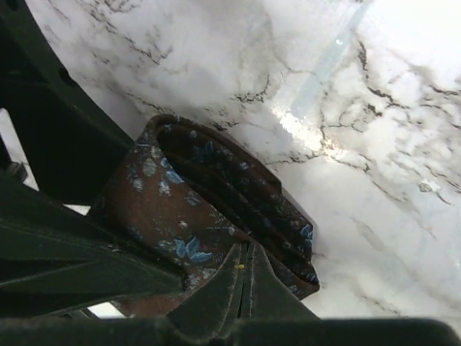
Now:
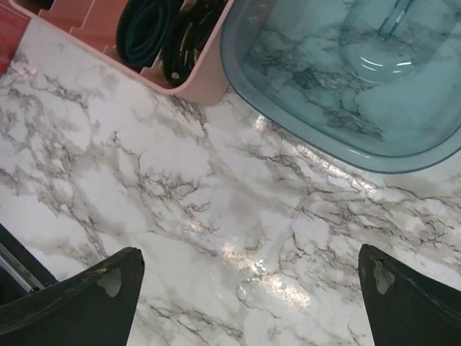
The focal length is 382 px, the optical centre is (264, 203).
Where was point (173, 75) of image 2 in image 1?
out of view
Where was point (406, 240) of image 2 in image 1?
out of view
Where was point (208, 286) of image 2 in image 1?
hidden
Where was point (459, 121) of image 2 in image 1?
out of view
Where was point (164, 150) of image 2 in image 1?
out of view
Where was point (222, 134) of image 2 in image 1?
out of view
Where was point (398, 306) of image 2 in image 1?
on the gripper
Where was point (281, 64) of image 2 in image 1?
out of view
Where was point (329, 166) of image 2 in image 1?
out of view
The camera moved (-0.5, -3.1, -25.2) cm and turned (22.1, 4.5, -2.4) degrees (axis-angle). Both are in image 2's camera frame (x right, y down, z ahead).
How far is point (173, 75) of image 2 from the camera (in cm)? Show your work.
Match in image 1: out of view, so can't triangulate
Depth: about 40.3 cm
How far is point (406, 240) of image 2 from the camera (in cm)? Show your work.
Match in image 1: out of view, so can't triangulate
Depth: about 37.2 cm
